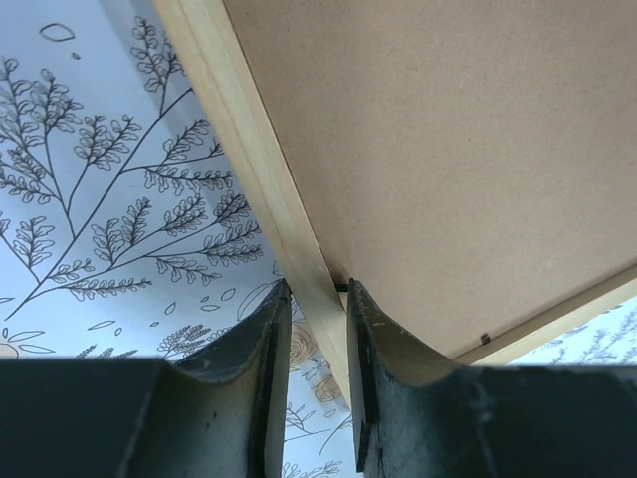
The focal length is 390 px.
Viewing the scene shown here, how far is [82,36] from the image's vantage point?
98 mm

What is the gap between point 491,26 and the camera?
0.406ft

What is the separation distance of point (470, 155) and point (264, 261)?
3.41 inches

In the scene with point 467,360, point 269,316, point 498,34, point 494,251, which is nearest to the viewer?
point 269,316

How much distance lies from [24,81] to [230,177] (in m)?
0.058

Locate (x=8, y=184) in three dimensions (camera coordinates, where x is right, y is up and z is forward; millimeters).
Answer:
(-89, 16, 109)

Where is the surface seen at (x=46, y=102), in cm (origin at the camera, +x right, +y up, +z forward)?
(-7.4, 3.7, 10.3)

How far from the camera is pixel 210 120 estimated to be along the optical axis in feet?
0.361

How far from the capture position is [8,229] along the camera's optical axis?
0.376ft

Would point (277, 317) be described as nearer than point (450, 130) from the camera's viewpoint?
Yes

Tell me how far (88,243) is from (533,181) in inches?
6.62

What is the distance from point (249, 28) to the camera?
107mm

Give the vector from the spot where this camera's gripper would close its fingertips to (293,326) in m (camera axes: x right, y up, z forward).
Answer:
(-0.011, -0.017, 0.018)

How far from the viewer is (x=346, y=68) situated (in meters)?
0.118

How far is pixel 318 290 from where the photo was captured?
147 millimetres

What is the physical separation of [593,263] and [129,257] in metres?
0.215

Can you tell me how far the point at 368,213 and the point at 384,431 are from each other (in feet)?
0.307

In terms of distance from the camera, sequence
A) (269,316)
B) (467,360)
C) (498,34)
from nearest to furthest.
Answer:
(269,316) < (498,34) < (467,360)

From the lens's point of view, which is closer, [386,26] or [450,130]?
[386,26]

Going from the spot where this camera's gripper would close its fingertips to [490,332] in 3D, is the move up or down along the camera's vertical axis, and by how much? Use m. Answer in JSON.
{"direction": "down", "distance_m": 0.028}

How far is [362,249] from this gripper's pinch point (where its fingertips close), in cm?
2.3

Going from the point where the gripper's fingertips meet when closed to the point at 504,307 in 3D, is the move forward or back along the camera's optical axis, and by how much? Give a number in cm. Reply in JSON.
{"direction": "forward", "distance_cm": 4.4}

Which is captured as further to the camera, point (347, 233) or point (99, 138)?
point (347, 233)

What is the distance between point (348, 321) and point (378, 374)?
2.54 inches

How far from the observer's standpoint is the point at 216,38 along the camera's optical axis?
0.101 metres

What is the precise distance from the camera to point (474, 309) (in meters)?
0.187

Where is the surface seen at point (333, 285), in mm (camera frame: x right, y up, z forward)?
(4, -17, 149)
